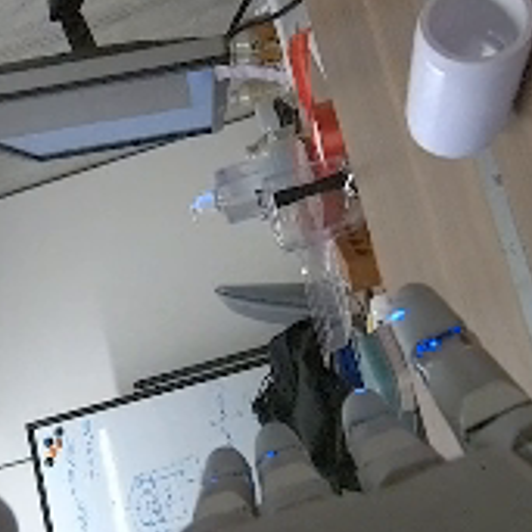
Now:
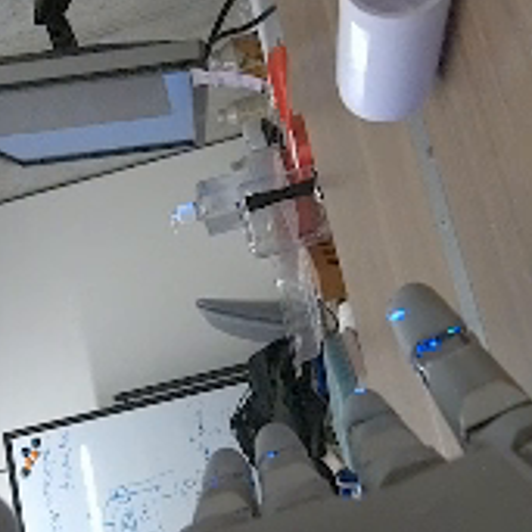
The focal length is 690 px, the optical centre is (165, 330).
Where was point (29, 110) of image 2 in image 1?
[51, 112]
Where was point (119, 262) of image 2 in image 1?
[134, 248]
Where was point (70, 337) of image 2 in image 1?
[89, 326]
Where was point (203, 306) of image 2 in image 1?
[224, 293]
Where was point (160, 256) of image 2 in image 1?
[175, 241]
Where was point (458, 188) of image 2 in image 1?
out of view
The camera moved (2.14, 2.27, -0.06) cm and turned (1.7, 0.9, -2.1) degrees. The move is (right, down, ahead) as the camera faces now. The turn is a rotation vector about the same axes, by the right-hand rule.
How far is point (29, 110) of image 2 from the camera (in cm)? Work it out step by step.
Match in image 1: (51, 112)
Lens distortion: small, but non-square pixels can throw off triangulation
Depth by eye ≈ 82.5 cm
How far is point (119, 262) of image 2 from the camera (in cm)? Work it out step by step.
Match in image 1: (134, 248)
Lens distortion: small, but non-square pixels can throw off triangulation
Depth by eye ≈ 240.2 cm
